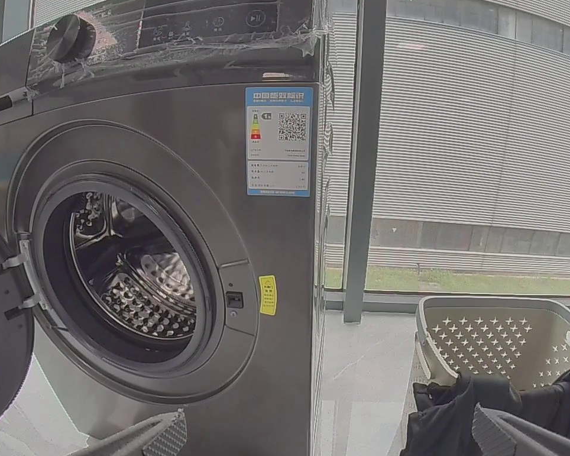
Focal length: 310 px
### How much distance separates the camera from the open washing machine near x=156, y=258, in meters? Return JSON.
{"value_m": 0.722}

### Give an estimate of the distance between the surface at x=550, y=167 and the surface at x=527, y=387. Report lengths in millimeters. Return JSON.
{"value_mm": 869}

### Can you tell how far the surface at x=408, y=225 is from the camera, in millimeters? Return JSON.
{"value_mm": 1100}

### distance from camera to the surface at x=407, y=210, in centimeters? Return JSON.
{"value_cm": 108.2}

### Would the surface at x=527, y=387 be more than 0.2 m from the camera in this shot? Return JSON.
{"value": true}

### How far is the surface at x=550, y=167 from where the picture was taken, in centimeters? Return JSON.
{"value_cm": 93.5}

